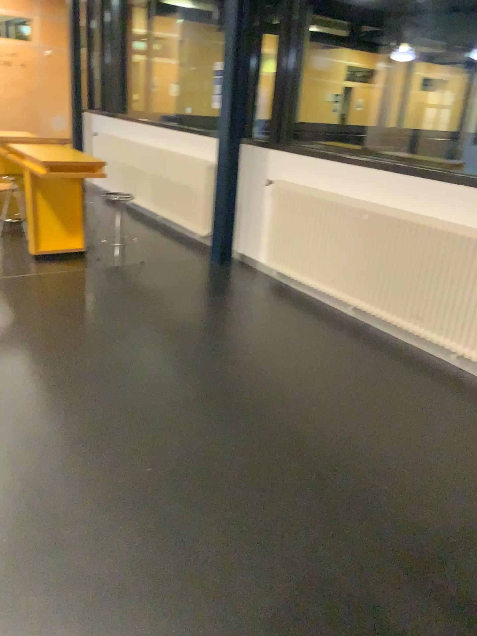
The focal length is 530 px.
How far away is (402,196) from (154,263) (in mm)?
2257

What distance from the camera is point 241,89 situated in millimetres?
4562

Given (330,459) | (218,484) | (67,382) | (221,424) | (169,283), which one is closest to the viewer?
(218,484)

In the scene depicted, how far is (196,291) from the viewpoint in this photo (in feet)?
13.8

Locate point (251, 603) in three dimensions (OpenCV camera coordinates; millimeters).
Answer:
(41, 903, 1631)

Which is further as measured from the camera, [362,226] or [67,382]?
[362,226]

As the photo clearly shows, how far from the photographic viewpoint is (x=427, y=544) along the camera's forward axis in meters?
1.92

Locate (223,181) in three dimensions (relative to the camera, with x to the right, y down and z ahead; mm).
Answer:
(-124, -1157, 4715)

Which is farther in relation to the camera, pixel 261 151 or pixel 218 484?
pixel 261 151

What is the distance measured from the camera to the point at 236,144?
15.2 feet

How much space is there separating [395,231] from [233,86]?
6.64 feet

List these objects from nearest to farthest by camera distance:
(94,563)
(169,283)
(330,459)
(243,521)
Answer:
(94,563) < (243,521) < (330,459) < (169,283)

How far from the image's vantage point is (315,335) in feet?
11.7

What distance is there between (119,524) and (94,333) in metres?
1.64

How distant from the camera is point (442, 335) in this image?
332cm

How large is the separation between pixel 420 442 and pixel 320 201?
213 centimetres

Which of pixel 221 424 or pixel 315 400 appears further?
pixel 315 400

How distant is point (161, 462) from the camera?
2.21 metres

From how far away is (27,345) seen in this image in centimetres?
307

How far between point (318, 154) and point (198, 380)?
2.24 m

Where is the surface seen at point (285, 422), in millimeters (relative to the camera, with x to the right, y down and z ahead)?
(235, 542, 2576)

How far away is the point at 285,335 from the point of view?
11.6 feet

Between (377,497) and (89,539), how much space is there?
1.12 metres
